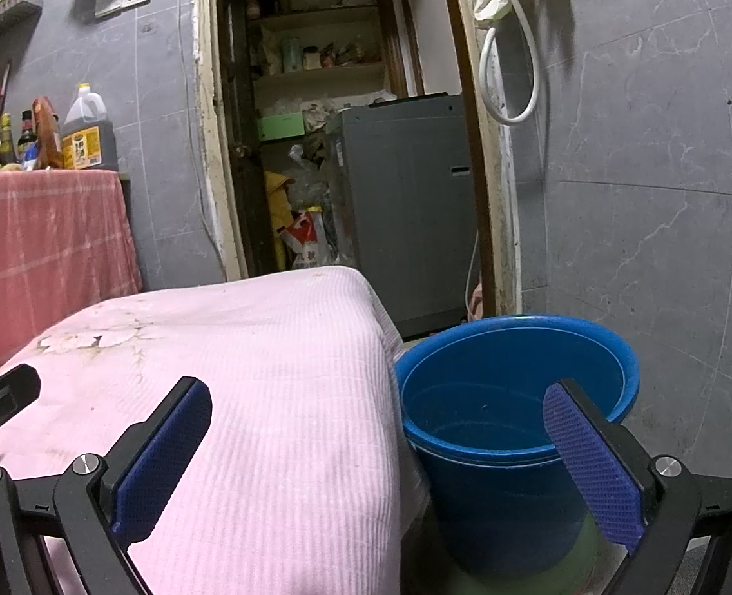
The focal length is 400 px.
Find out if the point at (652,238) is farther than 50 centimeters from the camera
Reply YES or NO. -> YES
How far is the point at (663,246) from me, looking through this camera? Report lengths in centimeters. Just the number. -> 58.6
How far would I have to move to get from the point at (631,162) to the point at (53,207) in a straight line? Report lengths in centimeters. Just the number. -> 106.8
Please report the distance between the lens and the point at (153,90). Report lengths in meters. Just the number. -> 0.778
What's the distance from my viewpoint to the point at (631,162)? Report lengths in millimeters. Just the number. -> 621
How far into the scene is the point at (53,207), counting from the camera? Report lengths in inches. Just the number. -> 19.8
